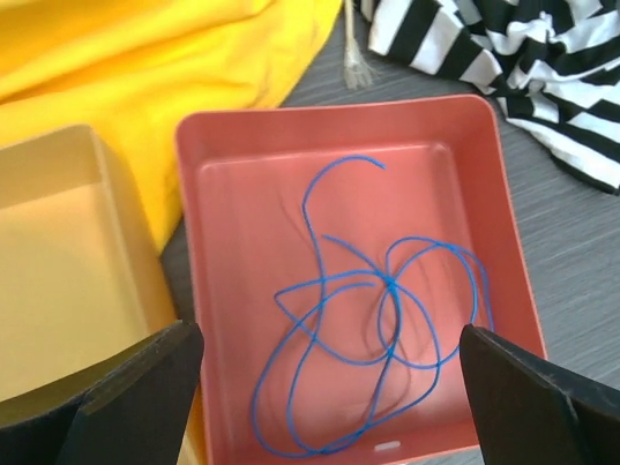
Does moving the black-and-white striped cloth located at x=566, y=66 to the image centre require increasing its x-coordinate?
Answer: no
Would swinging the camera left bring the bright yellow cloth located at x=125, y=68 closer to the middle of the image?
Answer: yes
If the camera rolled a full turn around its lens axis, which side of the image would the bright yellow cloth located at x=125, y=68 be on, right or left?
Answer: left
